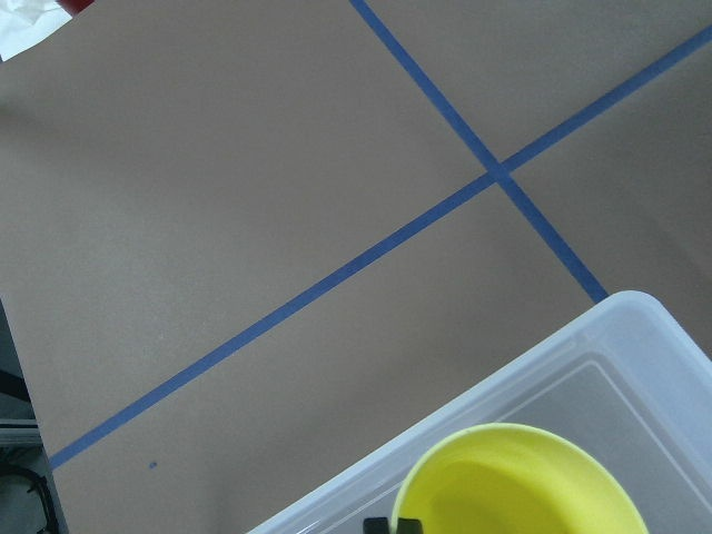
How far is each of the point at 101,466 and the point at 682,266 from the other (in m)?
0.42

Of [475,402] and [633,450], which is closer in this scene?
[475,402]

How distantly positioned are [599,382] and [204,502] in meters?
0.27

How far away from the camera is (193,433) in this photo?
36.6 cm

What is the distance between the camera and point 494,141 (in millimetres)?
370

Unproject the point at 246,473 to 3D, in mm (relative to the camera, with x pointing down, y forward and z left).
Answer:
(137, 348, 74)

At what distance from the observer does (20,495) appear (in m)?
1.18

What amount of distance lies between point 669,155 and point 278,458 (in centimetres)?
32.5

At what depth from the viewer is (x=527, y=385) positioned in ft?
1.04

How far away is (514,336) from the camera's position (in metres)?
0.33

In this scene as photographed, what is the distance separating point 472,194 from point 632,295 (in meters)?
0.16

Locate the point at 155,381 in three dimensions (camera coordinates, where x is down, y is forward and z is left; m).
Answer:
(0.083, 0.385, 0.150)

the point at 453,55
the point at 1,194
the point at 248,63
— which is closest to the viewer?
the point at 453,55

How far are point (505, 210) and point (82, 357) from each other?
0.34 metres

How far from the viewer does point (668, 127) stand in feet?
1.12

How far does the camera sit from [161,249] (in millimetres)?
416

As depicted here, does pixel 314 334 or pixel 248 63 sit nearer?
pixel 314 334

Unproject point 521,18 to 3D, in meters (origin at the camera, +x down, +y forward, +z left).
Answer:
(-0.191, 0.392, -0.125)

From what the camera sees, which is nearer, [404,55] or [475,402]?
[475,402]

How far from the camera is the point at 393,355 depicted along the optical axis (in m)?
0.35

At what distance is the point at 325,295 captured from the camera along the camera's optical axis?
0.37 m

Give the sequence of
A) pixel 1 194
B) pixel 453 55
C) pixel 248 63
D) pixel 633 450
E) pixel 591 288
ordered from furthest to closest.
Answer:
pixel 1 194, pixel 248 63, pixel 453 55, pixel 591 288, pixel 633 450
